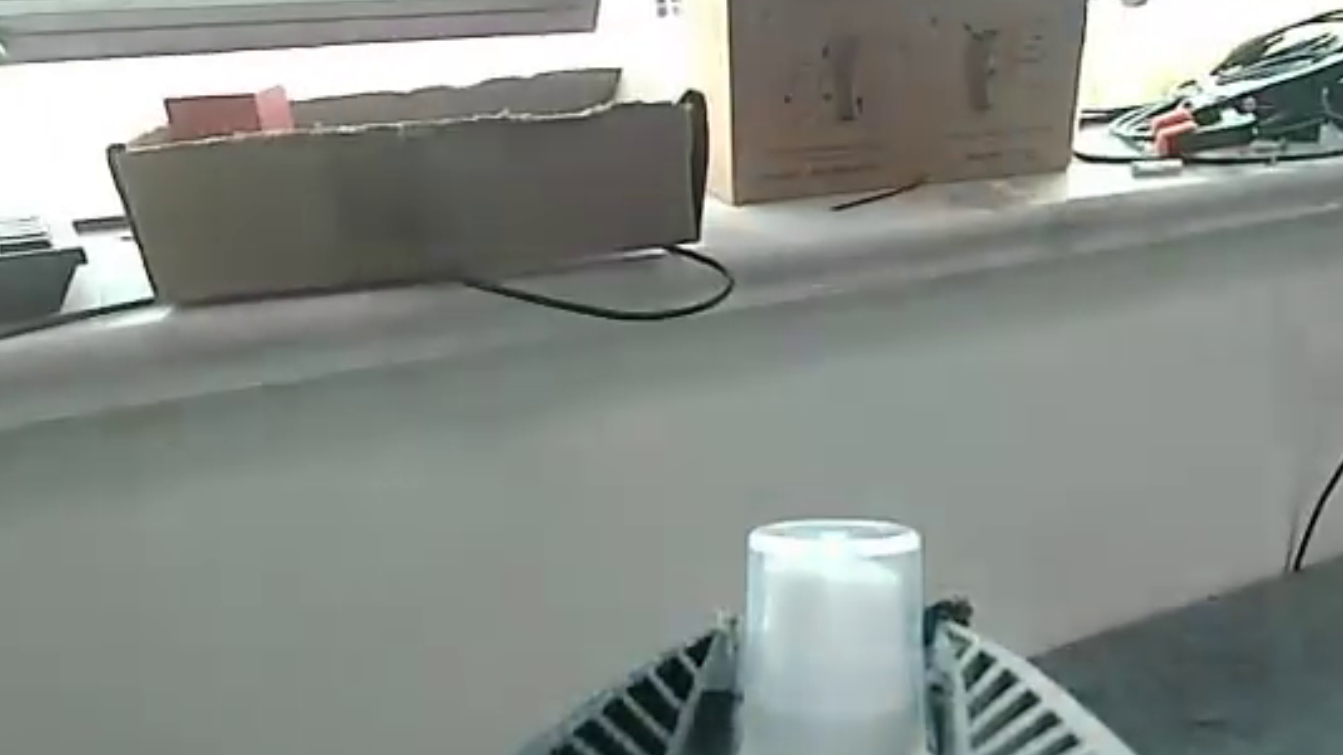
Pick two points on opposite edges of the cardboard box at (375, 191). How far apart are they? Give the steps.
Physical size ≈ 18.0 cm
Edges: (130, 218), (706, 156)
Size in the image = √((706 − 130)² + (218 − 156)²) = 579 px
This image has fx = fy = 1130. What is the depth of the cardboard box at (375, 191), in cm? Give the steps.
Depth = focal length × physical size / size in the image = 1130 × 18.0 / 579 = 35.1 cm
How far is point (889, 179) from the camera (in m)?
0.524
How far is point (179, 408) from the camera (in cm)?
40.3
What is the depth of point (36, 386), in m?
0.358
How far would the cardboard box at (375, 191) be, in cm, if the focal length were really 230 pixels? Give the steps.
Depth = focal length × physical size / size in the image = 230 × 18.0 / 579 = 7.2 cm
